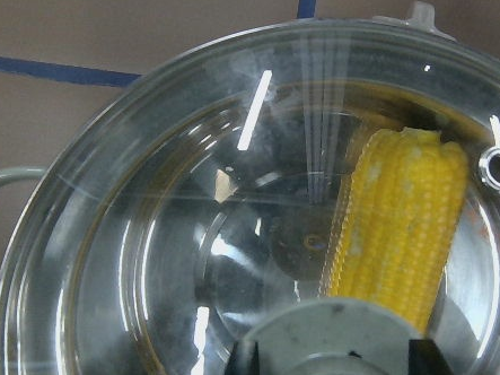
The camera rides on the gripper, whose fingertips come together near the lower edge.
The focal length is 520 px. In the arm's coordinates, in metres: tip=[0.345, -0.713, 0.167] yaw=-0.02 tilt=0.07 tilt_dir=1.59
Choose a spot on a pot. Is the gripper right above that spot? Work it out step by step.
Pot: at (176, 225)
Spot straight below the gripper: (332, 370)
Error right in the image ≈ -0.070 m
Error up in the image ≈ 0.035 m
Image right, in the arm's axes = (cos(yaw), sin(yaw)) = (cos(-0.02), sin(-0.02)) = (1.000, -0.020)
Image up, in the arm's axes = (-sin(yaw), cos(yaw)) = (0.020, 1.000)
Move = error right * image right + error up * image up = -0.070 * (1.000, -0.020) + 0.035 * (0.020, 1.000) = (-0.069, 0.036) m
Goal = tip + move = (0.345, -0.713) + (-0.069, 0.036) = (0.276, -0.677) m
Distance to move = sqrt((-0.069)^2 + 0.036^2) = 0.078 m
Lined up (within 0.02 m)? 0.078 >= 0.02, so no
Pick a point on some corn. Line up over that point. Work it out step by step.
Corn: at (402, 201)
Spot straight below the gripper: (332, 370)
Error right in the image ≈ 0.034 m
Error up in the image ≈ 0.046 m
Image right, in the arm's axes = (cos(yaw), sin(yaw)) = (cos(-0.02), sin(-0.02)) = (1.000, -0.020)
Image up, in the arm's axes = (-sin(yaw), cos(yaw)) = (0.020, 1.000)
Move = error right * image right + error up * image up = 0.034 * (1.000, -0.020) + 0.046 * (0.020, 1.000) = (0.035, 0.045) m
Goal = tip + move = (0.345, -0.713) + (0.035, 0.045) = (0.380, -0.668) m
Distance to move = sqrt(0.035^2 + 0.045^2) = 0.057 m
Lined up before the move (within 0.02 m)? 0.057 >= 0.02, so no
